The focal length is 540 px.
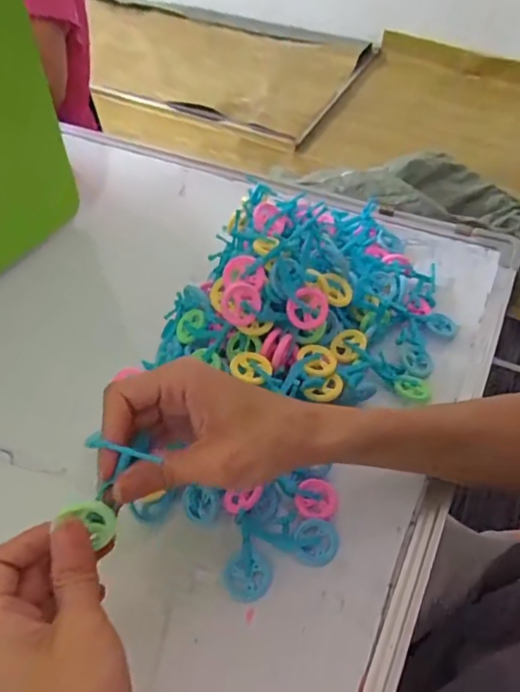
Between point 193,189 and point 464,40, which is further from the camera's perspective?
point 464,40

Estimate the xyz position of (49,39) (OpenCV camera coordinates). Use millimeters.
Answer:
(-282, -407, 782)

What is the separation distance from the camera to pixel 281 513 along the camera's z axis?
34.6 cm

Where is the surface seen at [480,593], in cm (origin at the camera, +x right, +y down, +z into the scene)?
(15.2, 17.1, 34.9)

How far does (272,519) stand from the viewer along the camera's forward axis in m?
0.343

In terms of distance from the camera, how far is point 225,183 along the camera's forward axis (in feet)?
2.084

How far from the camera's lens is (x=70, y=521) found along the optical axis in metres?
0.240

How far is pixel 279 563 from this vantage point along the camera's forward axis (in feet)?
1.086

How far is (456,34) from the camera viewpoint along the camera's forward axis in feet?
7.793

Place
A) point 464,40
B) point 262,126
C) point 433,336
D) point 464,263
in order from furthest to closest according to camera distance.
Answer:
point 464,40 → point 262,126 → point 464,263 → point 433,336

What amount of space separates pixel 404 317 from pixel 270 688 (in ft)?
1.013

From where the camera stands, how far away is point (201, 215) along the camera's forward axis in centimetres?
64.8

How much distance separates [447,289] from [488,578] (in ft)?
0.882

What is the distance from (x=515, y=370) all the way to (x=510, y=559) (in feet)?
2.747

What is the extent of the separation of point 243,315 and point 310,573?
182 millimetres

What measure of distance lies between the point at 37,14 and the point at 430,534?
0.801 m

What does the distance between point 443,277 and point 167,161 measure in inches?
13.83

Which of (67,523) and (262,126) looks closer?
(67,523)

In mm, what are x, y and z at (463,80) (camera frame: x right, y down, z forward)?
(608, -780, 1701)

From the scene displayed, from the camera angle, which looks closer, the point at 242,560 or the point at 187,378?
the point at 187,378

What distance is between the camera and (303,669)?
296 mm

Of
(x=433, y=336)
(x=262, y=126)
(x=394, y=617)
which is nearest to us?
(x=394, y=617)

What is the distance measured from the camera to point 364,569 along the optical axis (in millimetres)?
331
